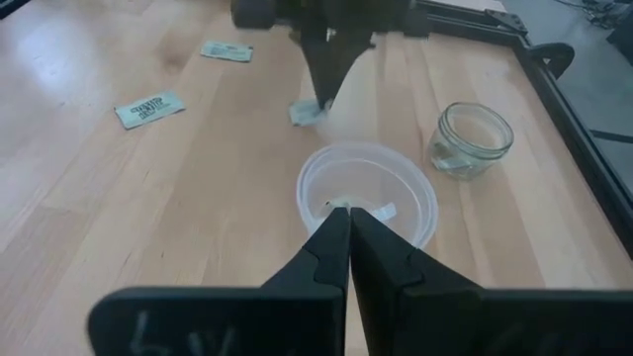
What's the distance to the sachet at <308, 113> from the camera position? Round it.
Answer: 36 cm
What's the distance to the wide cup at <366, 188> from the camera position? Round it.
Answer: 29 cm
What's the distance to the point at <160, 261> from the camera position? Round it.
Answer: 24 cm
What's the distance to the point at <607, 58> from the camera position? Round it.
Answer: 249 cm
